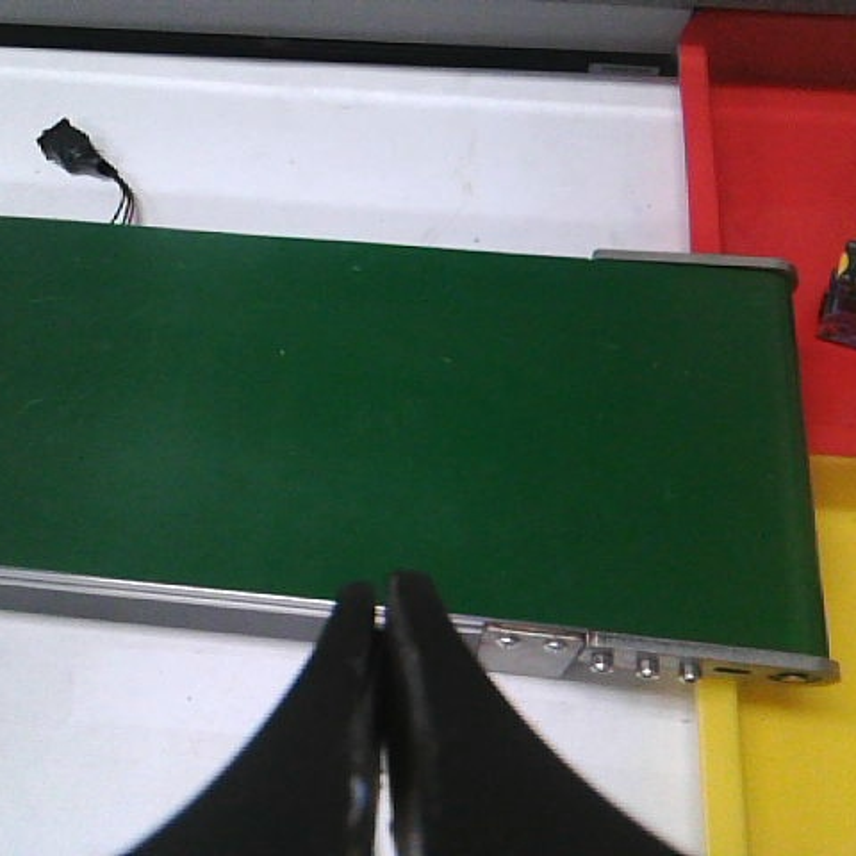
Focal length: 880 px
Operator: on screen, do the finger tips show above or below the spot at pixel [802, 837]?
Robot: In the picture, the finger tips are above the spot at pixel [802, 837].
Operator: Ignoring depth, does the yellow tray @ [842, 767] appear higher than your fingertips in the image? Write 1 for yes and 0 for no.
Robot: 0.
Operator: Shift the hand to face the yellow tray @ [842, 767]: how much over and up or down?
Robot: Shift it 0.166 meters to the right and 0.168 meters down.
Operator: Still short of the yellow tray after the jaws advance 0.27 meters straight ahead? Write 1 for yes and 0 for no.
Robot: 0
